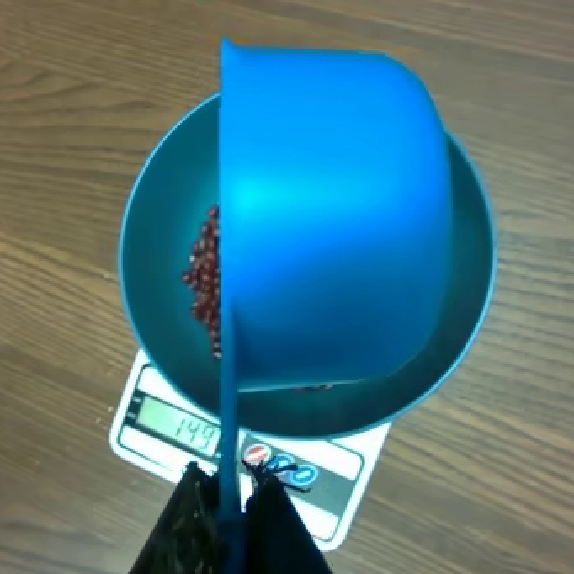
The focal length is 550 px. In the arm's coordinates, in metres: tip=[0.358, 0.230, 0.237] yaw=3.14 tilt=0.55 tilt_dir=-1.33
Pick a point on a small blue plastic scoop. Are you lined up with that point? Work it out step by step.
Small blue plastic scoop: pixel (327, 219)
Going straight down, the gripper lands at: (299, 411)
Error right in the picture ≈ 0.015 m
Error up in the picture ≈ 0.049 m
Picture right, in the arm's axes = (cos(yaw), sin(yaw)) = (cos(3.14), sin(3.14)) = (-1.000, 0.002)
Picture up, in the arm's axes = (-sin(yaw), cos(yaw)) = (-0.002, -1.000)
Move = error right × picture right + error up × picture up = 0.015 × (-1.000, 0.002) + 0.049 × (-0.002, -1.000) = (-0.015, -0.049) m
Goal = tip + move = (0.358, 0.230) + (-0.015, -0.049) = (0.343, 0.181) m
Distance to move = √((-0.015)² + (-0.049)²) = 0.051 m
Lined up (within 0.02 m)? 0.051 ≥ 0.02, so no
